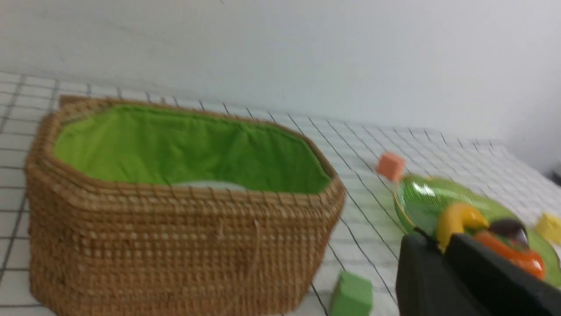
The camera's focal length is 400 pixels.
[request] Assuming the axes x right, y up, z forward, what is the location of the mangosteen in centimetres relative to the camera?
[reply] (30.3, -8.8, 54.0)
